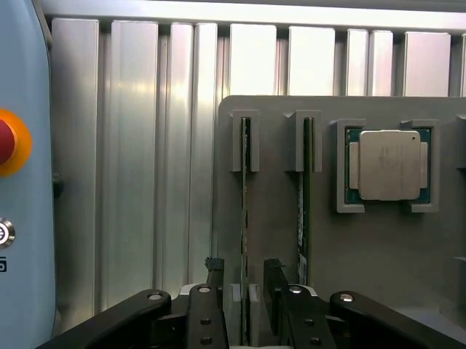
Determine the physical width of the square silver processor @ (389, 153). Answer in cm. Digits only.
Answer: 3.8
